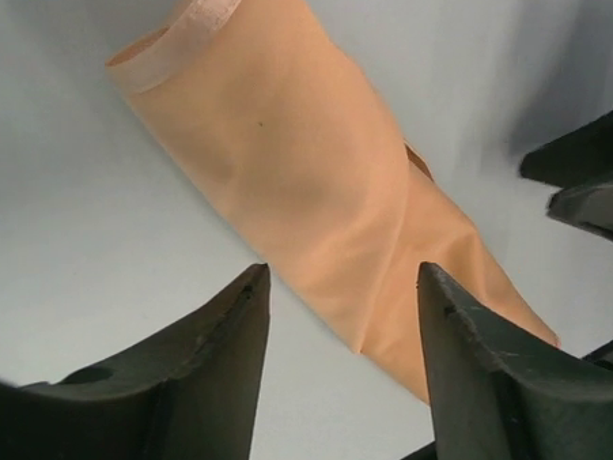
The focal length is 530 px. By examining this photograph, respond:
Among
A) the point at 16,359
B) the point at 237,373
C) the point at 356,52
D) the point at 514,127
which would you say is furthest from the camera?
the point at 514,127

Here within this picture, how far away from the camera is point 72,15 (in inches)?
6.09

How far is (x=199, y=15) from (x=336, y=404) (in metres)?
0.203

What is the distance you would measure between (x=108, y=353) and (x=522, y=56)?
235 mm

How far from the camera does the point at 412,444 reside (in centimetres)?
32.8

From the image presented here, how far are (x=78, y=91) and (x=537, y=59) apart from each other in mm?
222

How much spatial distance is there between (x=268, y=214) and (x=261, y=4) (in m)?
0.074

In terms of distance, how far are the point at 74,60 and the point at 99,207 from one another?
47 mm

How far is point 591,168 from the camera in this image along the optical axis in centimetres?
26.7

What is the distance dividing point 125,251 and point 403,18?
0.143m

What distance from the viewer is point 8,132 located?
0.515 feet

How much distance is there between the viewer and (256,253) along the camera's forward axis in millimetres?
216

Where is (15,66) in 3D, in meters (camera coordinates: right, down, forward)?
(-0.082, -0.046, 0.152)

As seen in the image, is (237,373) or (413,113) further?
(413,113)

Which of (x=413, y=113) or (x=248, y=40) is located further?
(x=413, y=113)

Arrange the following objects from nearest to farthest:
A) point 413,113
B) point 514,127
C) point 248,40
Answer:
point 248,40 < point 413,113 < point 514,127

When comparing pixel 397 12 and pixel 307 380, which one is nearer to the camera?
pixel 397 12

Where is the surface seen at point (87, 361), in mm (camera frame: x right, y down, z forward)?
(-78, 47, 194)

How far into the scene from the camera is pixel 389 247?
0.218 meters

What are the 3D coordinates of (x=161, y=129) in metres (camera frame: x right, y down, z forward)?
(-0.045, -0.031, 0.167)

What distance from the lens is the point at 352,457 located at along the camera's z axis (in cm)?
30.0

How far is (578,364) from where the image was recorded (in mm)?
78

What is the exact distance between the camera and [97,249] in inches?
7.18
